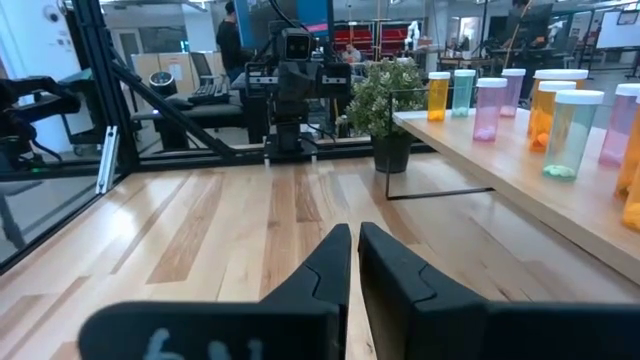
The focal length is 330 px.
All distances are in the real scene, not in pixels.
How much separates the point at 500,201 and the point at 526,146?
0.805 feet

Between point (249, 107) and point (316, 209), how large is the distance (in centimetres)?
69.1

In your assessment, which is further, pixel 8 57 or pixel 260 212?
pixel 8 57

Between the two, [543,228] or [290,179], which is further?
[290,179]

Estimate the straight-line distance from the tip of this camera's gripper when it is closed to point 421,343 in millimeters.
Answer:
58

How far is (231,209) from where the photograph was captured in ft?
1.766

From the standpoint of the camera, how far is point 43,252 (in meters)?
0.436

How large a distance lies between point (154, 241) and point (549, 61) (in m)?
5.030

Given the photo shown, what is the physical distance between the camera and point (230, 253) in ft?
1.379

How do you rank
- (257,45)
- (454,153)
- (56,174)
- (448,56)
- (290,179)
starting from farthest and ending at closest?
1. (448,56)
2. (257,45)
3. (56,174)
4. (290,179)
5. (454,153)

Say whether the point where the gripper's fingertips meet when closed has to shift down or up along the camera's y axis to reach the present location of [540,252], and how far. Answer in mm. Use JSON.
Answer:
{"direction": "down", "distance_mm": 69}

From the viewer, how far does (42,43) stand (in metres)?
3.213

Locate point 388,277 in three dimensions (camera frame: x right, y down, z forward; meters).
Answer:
(0.014, 0.020, 0.069)

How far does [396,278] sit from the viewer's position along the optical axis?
0.067 meters

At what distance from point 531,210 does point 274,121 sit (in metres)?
0.589

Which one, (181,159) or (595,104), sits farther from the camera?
(181,159)

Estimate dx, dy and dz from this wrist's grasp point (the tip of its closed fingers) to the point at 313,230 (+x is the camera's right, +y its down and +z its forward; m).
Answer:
(-0.024, 0.051, 0.357)

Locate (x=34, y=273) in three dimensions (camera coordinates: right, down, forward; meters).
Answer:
(-0.355, 0.113, 0.395)

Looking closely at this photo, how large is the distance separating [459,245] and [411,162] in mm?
329

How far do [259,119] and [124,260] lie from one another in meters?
0.785

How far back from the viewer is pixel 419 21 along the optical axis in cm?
448.9

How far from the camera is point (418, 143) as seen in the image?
0.775 m

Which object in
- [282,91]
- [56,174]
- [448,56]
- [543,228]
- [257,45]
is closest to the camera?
[543,228]

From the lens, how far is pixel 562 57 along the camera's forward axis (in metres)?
3.922

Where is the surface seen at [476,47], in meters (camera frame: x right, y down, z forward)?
(2.195, -1.920, 4.602)

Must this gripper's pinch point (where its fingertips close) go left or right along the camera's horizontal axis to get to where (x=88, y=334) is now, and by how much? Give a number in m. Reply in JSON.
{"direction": "left", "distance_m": 0.037}

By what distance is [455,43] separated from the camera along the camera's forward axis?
4.614 metres
